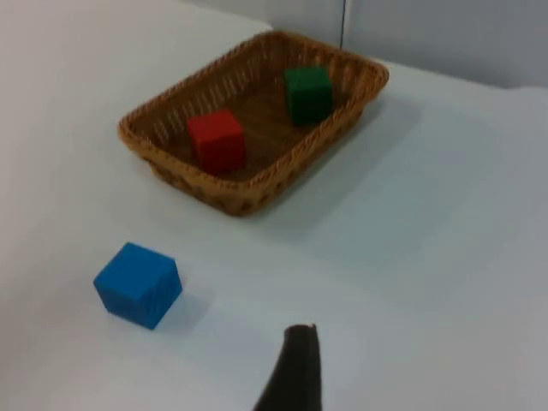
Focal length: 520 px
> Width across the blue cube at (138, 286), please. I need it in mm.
65 millimeters.
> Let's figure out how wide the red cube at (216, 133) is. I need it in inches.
2.1 inches.
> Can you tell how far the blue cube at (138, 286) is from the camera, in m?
0.430 meters.
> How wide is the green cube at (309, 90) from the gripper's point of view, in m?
0.055 meters.
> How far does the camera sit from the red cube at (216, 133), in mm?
545 millimeters.
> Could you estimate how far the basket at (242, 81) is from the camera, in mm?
677 millimeters.
